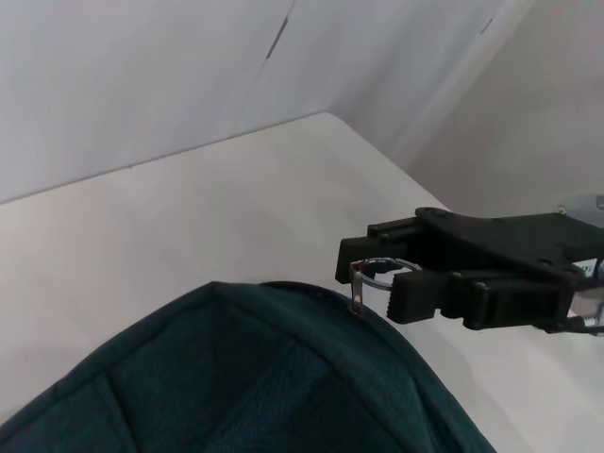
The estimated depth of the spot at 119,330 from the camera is 398 mm.
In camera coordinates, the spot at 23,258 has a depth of 400 mm.
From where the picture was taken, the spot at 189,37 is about 443 mm away.
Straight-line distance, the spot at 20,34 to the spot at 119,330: 196 mm.
